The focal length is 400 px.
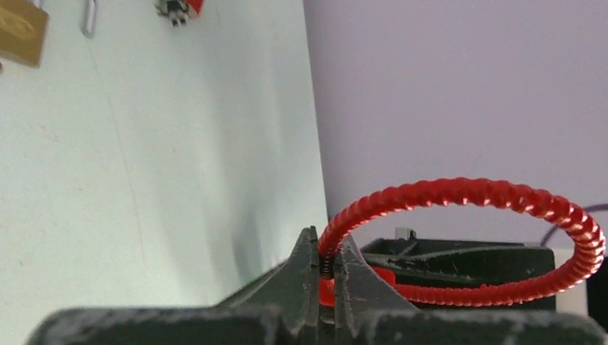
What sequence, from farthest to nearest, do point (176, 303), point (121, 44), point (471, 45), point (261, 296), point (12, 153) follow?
1. point (471, 45)
2. point (176, 303)
3. point (121, 44)
4. point (12, 153)
5. point (261, 296)

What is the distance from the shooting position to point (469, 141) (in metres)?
0.713

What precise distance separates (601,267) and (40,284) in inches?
17.09

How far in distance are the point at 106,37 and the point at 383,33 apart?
0.498 m

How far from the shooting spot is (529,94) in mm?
652

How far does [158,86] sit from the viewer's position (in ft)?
1.601

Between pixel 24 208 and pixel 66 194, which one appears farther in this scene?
pixel 66 194

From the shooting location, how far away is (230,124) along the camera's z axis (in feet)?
1.943

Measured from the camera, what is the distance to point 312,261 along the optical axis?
4.21 inches

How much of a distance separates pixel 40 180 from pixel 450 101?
2.049 feet

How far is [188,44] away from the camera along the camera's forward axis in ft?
1.736

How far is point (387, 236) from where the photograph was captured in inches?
32.47

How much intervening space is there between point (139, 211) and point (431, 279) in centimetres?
36.1

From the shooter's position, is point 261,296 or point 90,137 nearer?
point 261,296

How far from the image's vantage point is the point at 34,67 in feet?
1.215

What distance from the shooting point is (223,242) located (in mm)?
572

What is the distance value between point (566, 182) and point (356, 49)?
45.3cm

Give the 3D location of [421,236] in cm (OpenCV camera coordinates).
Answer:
(23.7, 12.8, 78.7)

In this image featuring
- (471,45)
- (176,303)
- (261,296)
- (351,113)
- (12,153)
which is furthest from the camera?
(351,113)

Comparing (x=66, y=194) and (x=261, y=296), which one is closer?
(x=261, y=296)

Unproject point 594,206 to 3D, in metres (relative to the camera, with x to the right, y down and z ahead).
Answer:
(0.484, 0.056, 0.628)

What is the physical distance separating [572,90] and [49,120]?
0.712 meters

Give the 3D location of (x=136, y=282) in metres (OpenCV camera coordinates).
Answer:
(-0.184, 0.123, 0.454)
